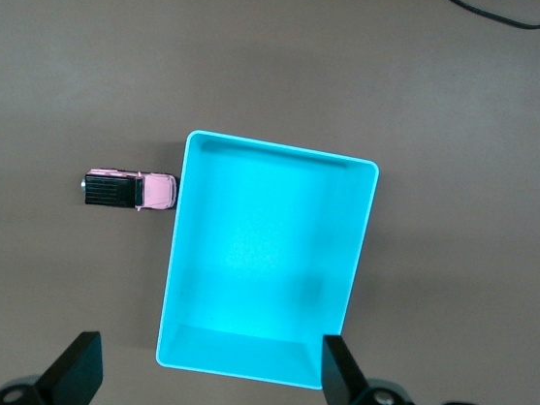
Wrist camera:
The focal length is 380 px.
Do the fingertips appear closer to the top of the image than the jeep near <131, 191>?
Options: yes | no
no
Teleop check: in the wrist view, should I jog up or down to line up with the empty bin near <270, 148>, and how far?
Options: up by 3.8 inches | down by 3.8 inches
up by 3.8 inches
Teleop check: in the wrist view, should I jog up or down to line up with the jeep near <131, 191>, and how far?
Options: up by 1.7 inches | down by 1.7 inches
up by 1.7 inches
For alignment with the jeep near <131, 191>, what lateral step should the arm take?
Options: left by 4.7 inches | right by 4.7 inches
left by 4.7 inches
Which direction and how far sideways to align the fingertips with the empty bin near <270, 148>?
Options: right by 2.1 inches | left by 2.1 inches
right by 2.1 inches
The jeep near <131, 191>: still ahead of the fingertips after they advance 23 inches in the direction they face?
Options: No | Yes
No
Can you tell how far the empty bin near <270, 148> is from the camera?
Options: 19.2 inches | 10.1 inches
19.2 inches
